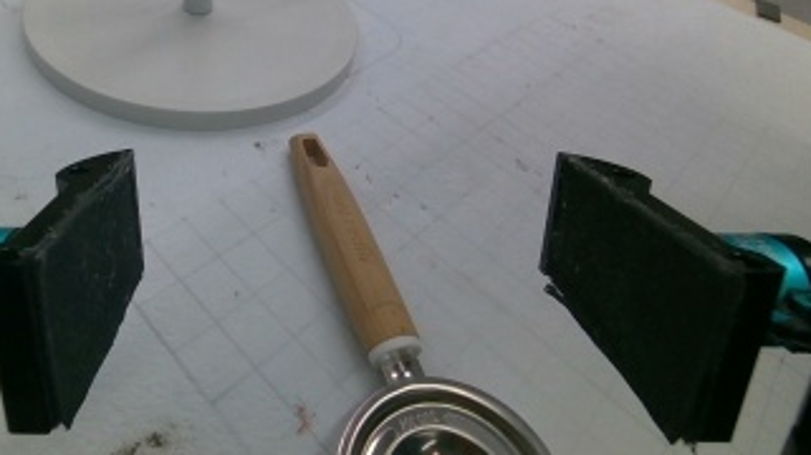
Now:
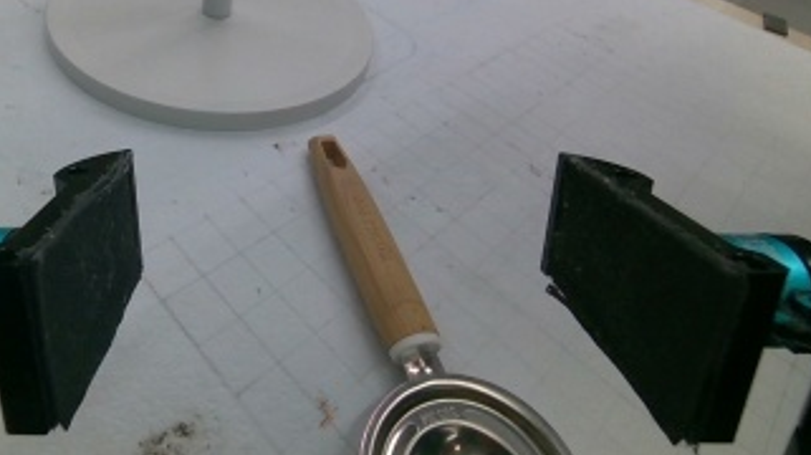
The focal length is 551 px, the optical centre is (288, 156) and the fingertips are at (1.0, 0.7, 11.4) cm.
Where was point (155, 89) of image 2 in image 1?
[134, 89]
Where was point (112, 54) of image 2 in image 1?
[90, 54]
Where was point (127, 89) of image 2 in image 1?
[105, 89]
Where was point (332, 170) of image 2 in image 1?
[312, 169]
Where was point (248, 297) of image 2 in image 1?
[226, 301]
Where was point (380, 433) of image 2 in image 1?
[357, 439]
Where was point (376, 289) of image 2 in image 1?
[355, 292]
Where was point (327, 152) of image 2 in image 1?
[308, 151]
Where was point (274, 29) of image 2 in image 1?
[256, 24]
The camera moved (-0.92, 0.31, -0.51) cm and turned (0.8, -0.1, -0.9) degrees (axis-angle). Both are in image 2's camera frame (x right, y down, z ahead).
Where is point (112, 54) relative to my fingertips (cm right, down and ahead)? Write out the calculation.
Match in image 1: (90, 54)
Lens distortion: small
Without the rotation = (90, 54) rotated by (-0.8, 0.1, 0.9) degrees = (93, 59)
Disparity in x = 93 - 112 = -19 px
Pixels from centre = 93 - 288 = -195 px
Depth = (focal length * move right - pixels from centre * move ahead) / disparity = (551 * (-0.92) - (-195) * (-0.51)) / (-19) = (-506.92 - 99.45) / (-19) = -606.37 / (-19) = 31.9 cm
Right of the camera = (x - centre x) * depth / focal length = (112 - 288) * 31.9 / 551 = -10.2 cm
Down from the camera = (y - centre y) * depth / focal length = (54 - 156) * 31.9 / 551 = -5.9 cm
From the fingertips = (right, down, depth) - fingertips = (-10.2, -5.9, 31.9) - (1.0, 0.7, 11.4) = (-11.2, -6.6, 20.5) cm
Is that point where the fingertips would close? no
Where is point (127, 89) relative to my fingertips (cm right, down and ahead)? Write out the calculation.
Match in image 1: (105, 89)
Lens distortion: small
Without the rotation = (105, 89) rotated by (-0.8, 0.1, 0.9) degrees = (107, 94)
Disparity in x = 107 - 127 = -20 px
Pixels from centre = 107 - 288 = -181 px
Depth = (focal length * move right - pixels from centre * move ahead) / disparity = (551 * (-0.92) - (-181) * (-0.51)) / (-20) = (-506.92 - 92.31) / (-20) = -599.23 / (-20) = 30.0 cm
Right of the camera = (x - centre x) * depth / focal length = (127 - 288) * 30.0 / 551 = -8.8 cm
Down from the camera = (y - centre y) * depth / focal length = (89 - 156) * 30.0 / 551 = -3.6 cm
From the fingertips = (right, down, depth) - fingertips = (-8.8, -3.6, 30.0) - (1.0, 0.7, 11.4) = (-9.8, -4.3, 18.6) cm
Is that point where the fingertips would close? no
